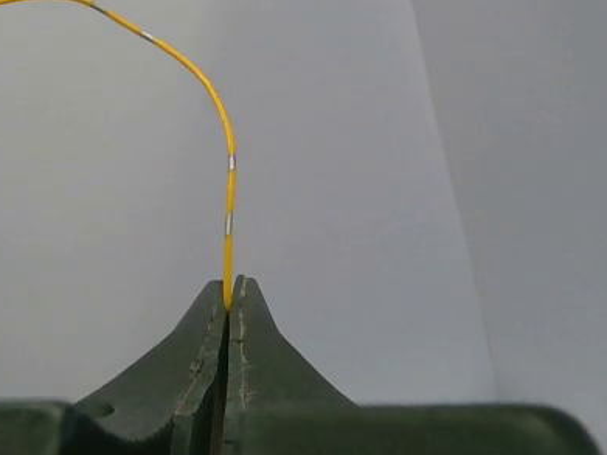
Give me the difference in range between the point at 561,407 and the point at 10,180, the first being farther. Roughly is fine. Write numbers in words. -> ten inches
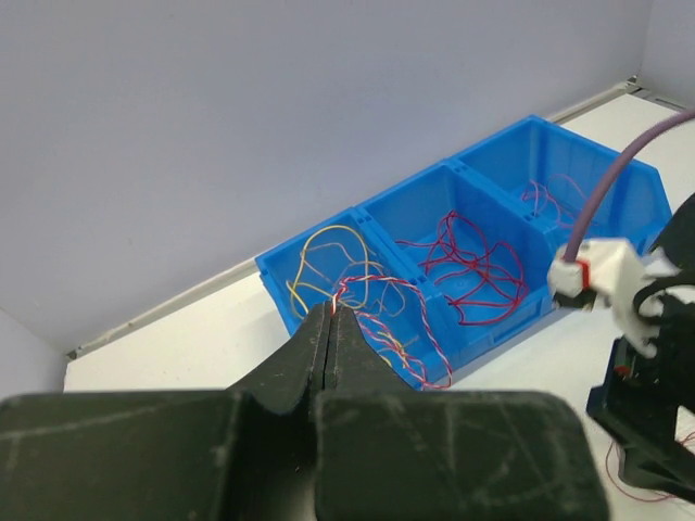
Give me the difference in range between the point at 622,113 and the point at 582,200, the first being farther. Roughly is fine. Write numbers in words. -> six inches
